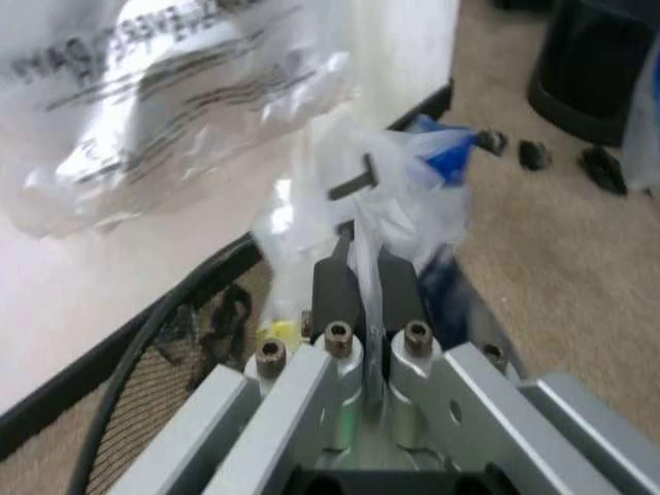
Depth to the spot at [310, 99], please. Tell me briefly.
Roughly 14.4 inches from the viewpoint.

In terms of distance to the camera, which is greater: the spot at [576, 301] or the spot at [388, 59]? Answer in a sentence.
My answer is the spot at [388, 59].

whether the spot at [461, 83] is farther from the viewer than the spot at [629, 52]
Yes.

